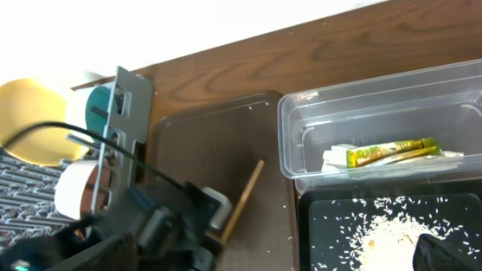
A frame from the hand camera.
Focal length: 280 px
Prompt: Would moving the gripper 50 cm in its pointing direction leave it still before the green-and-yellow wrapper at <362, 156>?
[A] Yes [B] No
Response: B

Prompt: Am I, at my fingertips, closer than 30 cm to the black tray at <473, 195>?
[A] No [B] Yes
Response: A

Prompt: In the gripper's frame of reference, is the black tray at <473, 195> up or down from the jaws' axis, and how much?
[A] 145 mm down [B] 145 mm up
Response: A

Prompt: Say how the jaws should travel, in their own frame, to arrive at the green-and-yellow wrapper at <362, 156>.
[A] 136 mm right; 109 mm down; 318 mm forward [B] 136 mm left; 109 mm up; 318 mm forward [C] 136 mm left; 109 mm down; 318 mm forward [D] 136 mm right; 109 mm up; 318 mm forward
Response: A

